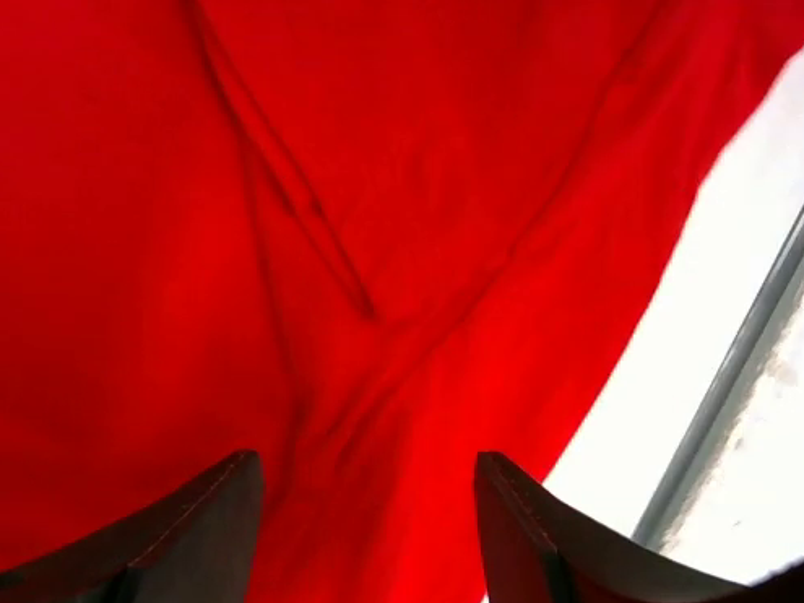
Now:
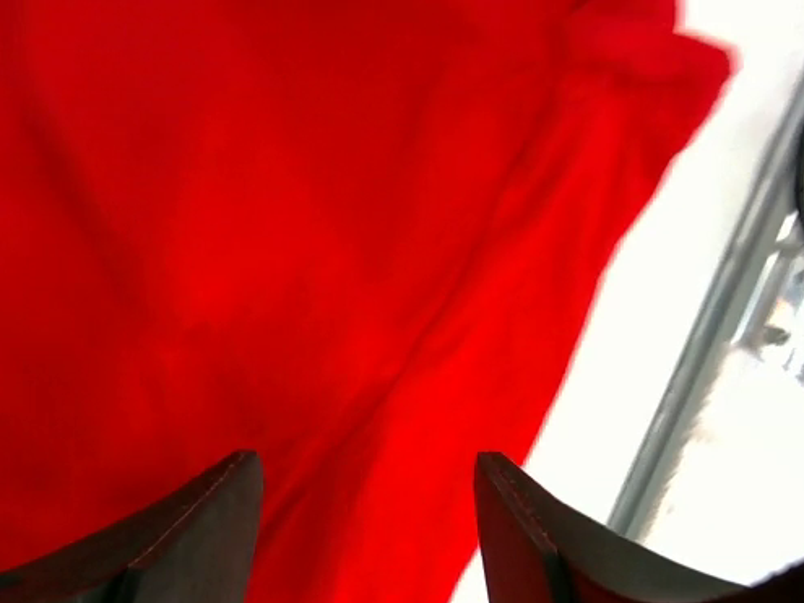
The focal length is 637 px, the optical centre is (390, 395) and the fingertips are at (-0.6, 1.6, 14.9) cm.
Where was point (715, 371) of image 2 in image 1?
[795, 304]
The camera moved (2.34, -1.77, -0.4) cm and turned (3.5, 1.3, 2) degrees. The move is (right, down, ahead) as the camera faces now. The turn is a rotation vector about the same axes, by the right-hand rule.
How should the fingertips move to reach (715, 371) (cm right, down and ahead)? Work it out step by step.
In image 1: (795, 304)
Lens distortion: small
Without the rotation = (795, 304) rotated by (-3.5, -1.3, -2) degrees = (769, 331)
Parallax in x = 769 − 715 = 54 px
Pixels from centre = 769 − 390 = 379 px
Depth = (focal length × move right − pixels from centre × move ahead) / parallax = (637 × 2.34 − 379 × (-0.4)) / 54 = (1490.58 − (-151.6)) / 54 = 1642.18 / 54 = 30.4 cm
Right of the camera = (x − centre x) × depth / focal length = (715 − 390) × 30.4 / 637 = 15.5 cm
Down from the camera = (y − centre y) × depth / focal length = (371 − 395) × 30.4 / 637 = -1.1 cm
Offset = (right, down, depth) − fingertips = (15.5, -1.1, 30.4) − (-0.6, 1.6, 14.9) = (16.1, -2.7, 15.5) cm
If I closed now, would that point be between the fingertips? no
